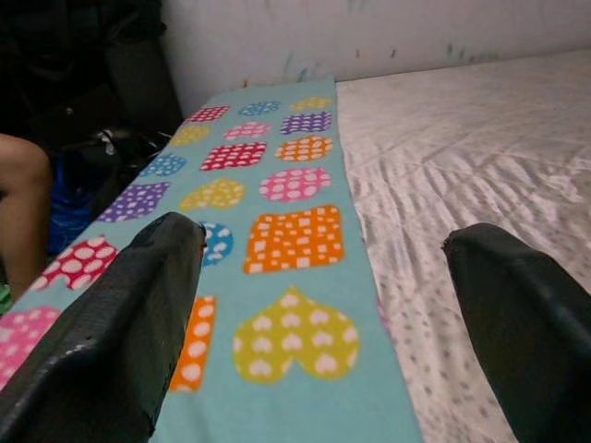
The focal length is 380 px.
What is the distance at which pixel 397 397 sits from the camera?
315 mm

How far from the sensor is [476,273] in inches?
3.45

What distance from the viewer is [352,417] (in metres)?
0.31

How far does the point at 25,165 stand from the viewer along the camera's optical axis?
891 mm

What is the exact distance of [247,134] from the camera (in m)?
0.94

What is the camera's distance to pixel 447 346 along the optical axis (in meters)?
0.35

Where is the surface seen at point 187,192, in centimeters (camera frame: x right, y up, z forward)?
(-20.1, 5.0, 71.3)

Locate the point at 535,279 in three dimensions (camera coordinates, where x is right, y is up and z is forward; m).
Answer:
(0.045, -0.011, 0.070)

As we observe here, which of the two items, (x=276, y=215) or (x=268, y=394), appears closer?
(x=268, y=394)

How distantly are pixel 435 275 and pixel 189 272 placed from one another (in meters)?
0.40

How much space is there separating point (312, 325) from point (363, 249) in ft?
0.44

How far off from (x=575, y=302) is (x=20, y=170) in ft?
3.56

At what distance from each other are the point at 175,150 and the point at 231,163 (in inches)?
7.80

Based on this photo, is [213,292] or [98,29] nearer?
[213,292]

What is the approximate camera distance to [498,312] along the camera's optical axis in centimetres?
7.9

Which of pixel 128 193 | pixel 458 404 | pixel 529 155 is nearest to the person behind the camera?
pixel 458 404

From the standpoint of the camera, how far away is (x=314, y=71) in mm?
1313

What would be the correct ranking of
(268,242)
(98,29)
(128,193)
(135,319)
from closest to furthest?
1. (135,319)
2. (268,242)
3. (128,193)
4. (98,29)

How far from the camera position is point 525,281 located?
2.78 inches

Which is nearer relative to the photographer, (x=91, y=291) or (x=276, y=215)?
(x=91, y=291)

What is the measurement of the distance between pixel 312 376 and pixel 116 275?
31.0 centimetres

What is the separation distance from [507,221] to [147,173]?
695mm

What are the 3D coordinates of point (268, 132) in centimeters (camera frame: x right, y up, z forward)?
(-6.5, 21.4, 93.2)
